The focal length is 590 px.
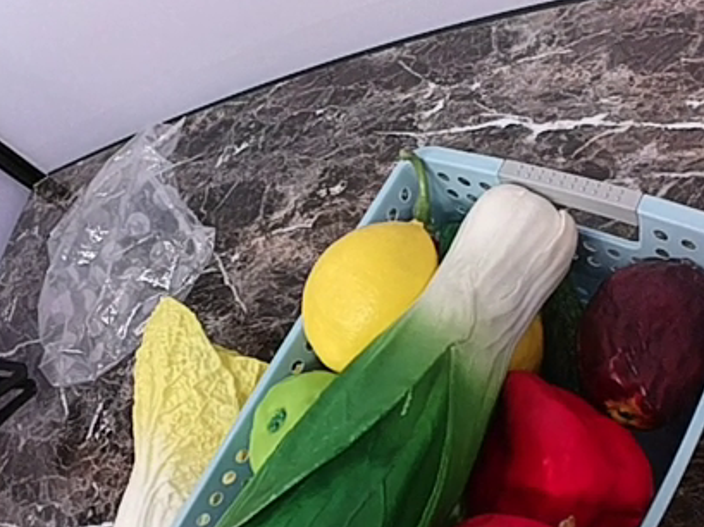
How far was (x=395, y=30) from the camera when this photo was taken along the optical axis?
0.568 m

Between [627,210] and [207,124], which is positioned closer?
[627,210]

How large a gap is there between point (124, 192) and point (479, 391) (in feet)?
1.542

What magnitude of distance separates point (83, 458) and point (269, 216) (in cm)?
28.8

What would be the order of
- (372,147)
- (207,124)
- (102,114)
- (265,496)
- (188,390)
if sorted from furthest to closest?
(102,114) > (207,124) > (372,147) > (188,390) > (265,496)

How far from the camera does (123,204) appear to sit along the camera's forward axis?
0.568 metres

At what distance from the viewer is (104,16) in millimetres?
608

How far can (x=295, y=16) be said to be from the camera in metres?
0.575

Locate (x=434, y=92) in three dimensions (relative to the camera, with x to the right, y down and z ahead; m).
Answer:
(0.071, -0.148, 0.491)

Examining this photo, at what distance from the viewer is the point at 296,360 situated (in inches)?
12.75

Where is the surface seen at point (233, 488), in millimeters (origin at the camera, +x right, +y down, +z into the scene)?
(-68, 127, 314)

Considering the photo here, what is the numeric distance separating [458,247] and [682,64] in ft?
0.841

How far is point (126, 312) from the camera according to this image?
0.534 m

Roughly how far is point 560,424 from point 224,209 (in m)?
0.422

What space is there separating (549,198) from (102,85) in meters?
0.637

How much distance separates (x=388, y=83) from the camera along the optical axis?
1.730 ft

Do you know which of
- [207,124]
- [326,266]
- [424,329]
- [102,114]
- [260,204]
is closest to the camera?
[424,329]

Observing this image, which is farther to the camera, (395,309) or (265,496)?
(395,309)

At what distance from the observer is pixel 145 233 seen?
0.541 m

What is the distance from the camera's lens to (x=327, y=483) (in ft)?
0.611

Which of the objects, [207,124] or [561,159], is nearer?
[561,159]

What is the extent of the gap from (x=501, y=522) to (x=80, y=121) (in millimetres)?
818

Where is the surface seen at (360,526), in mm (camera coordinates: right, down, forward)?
(3, 82, 173)
